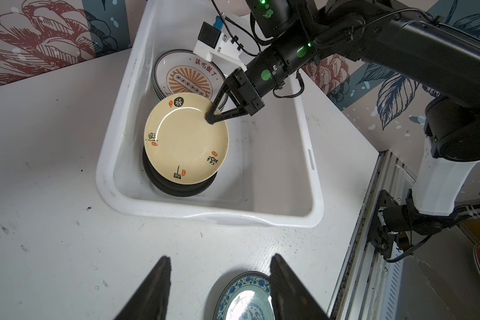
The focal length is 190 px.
Is the black plate at <183, 190> nearer to the camera than the plastic bin, or the other way round?
The black plate
Determine whether the cream-yellow plate at <186, 145> is narrower than 7 inches.
Yes
